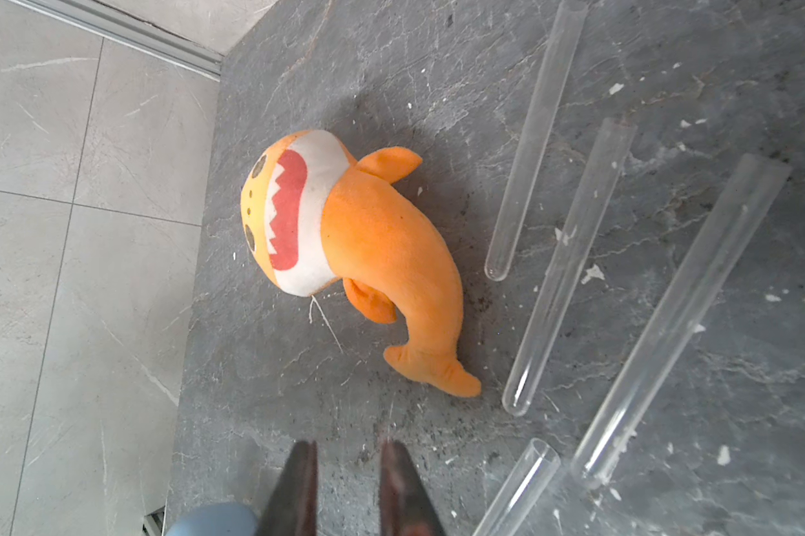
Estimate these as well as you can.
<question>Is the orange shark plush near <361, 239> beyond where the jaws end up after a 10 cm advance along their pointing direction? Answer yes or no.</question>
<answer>yes</answer>
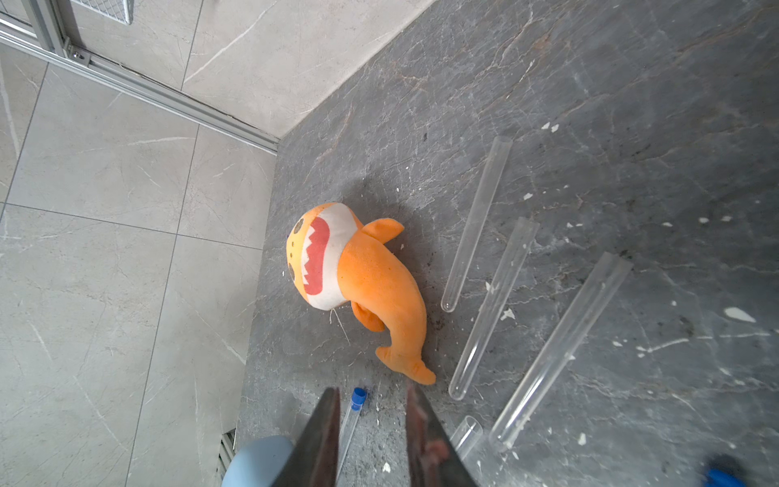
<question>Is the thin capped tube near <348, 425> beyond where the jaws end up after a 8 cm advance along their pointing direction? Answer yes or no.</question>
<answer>yes</answer>
